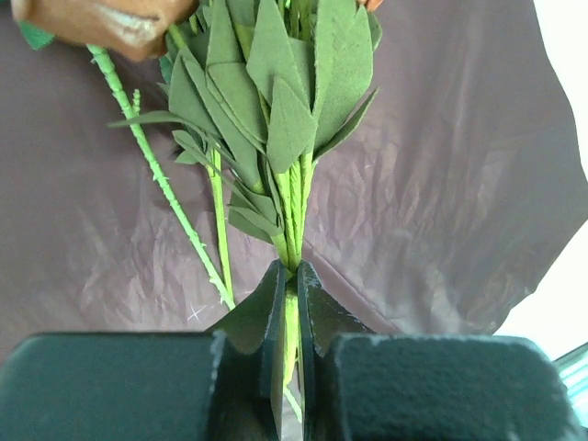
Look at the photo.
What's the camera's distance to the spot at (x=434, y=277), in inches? approximately 13.7 inches
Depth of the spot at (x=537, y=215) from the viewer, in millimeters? approximately 378 millimeters
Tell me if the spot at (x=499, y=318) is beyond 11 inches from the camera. yes
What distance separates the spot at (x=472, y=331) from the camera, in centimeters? approximately 39.5 centimeters
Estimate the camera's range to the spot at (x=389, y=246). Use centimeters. approximately 31.4 centimeters
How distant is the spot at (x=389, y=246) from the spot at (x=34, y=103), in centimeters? approximately 26.6 centimeters
